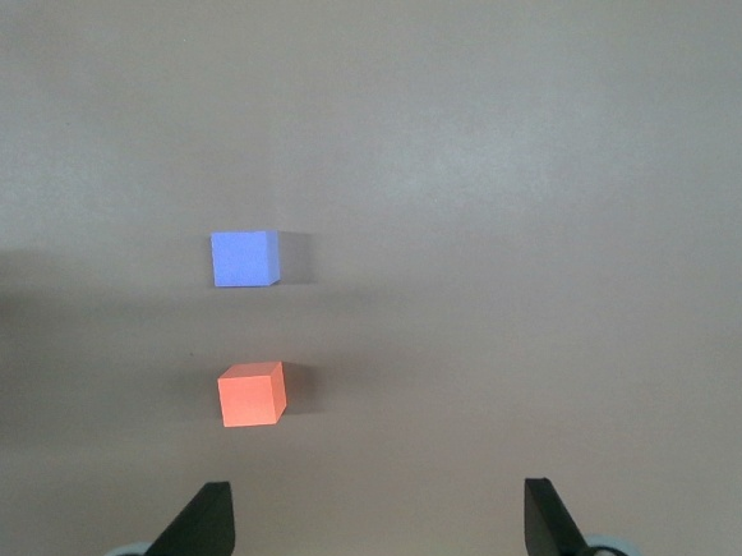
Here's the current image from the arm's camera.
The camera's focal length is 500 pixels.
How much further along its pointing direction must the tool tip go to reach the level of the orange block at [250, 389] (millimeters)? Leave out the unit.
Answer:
405
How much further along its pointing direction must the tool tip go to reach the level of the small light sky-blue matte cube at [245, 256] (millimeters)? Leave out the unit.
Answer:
393
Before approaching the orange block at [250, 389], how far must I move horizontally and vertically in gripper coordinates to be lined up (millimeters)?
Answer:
172 left and 81 down
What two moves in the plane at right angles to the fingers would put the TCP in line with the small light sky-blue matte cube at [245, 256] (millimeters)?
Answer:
169 left and 73 up
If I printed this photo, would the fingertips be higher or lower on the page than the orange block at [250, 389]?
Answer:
lower
